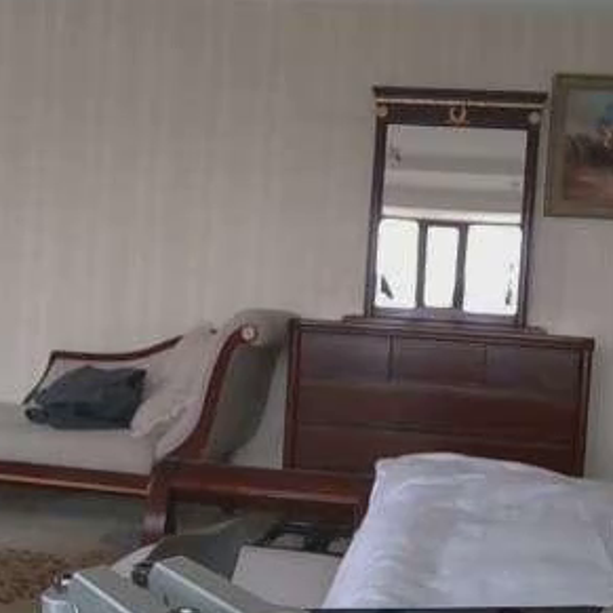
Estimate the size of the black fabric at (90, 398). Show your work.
Physical size ~ 45.1 cm
Endpoints: (30, 398), (140, 398)
Size in pixels = 140 - 30 = 110 px
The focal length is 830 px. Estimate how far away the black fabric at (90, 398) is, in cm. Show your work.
Depth = focal length * physical size / size in pixels = 830 * 45.1 / 110 = 340.3 cm
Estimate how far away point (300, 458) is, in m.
3.24
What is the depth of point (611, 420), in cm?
360.9
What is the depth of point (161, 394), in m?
3.30
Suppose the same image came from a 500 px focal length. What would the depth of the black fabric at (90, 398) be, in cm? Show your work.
Depth = focal length * physical size / size in pixels = 500 * 45.1 / 110 = 205.0 cm
